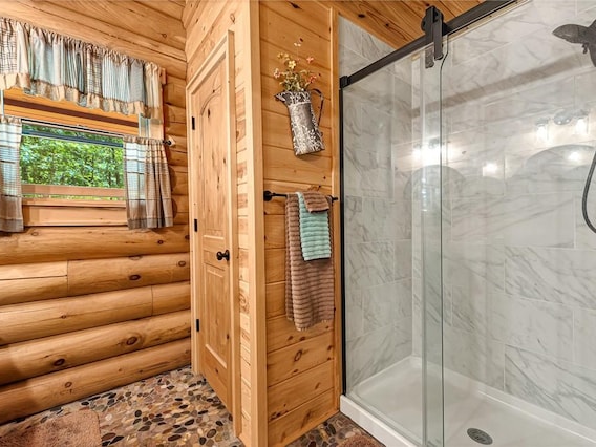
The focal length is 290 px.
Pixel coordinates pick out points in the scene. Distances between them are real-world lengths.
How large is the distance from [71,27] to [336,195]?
6.41 feet

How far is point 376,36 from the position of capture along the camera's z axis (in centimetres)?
193

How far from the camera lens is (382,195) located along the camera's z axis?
1.96m

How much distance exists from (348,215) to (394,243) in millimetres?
510

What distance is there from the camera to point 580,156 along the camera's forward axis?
56.7 inches

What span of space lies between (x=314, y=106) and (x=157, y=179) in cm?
122

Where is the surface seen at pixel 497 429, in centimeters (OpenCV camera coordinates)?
(107, 111, 151)

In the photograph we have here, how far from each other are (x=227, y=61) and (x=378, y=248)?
4.74ft

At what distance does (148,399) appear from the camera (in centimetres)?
184

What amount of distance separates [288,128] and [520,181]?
138 cm

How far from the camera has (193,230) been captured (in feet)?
7.13

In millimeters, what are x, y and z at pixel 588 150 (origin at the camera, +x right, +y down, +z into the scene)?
(1462, -367, 1415)

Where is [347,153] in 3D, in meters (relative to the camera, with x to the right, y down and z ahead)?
(0.31, -0.43, 1.75)

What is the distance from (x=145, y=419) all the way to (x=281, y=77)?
205cm

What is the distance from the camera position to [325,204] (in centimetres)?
149

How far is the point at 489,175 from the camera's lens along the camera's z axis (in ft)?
5.80

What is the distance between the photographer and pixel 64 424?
1.63 m

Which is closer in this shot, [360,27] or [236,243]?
[236,243]

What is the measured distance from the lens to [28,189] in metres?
1.72

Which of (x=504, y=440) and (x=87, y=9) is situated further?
(x=87, y=9)

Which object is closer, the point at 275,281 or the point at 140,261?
the point at 275,281
